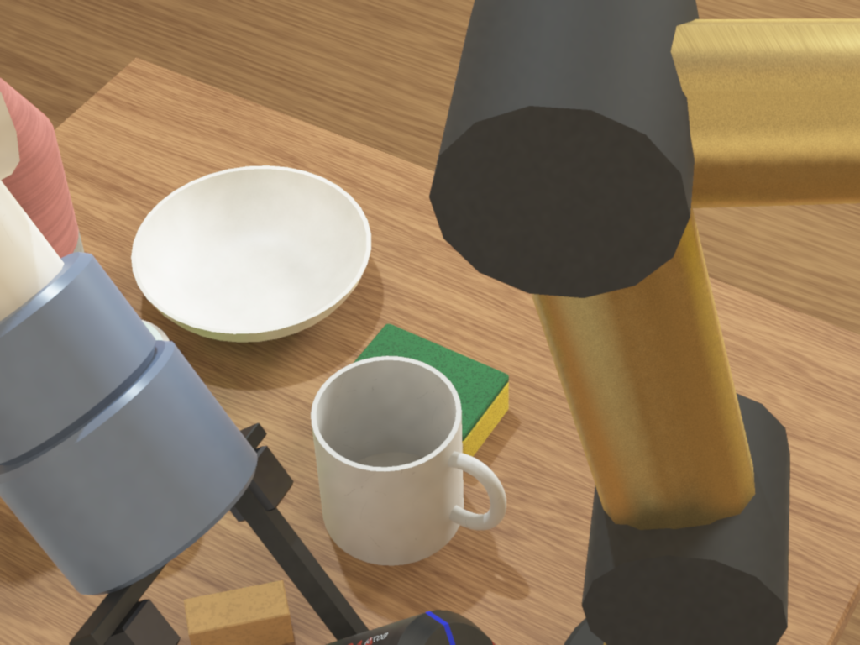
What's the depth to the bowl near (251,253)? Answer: 127.4 centimetres.
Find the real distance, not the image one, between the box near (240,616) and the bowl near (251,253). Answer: 33.8 centimetres.
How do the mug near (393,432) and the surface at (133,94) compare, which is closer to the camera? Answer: The mug near (393,432).
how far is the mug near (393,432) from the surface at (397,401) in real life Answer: 3.3 centimetres.
